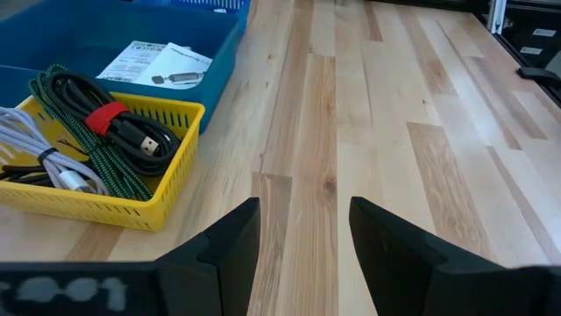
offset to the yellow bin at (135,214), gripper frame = left 11.6cm, down 5.0cm, forward 8.1cm
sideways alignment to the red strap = left 15.5cm
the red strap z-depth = 22.3cm
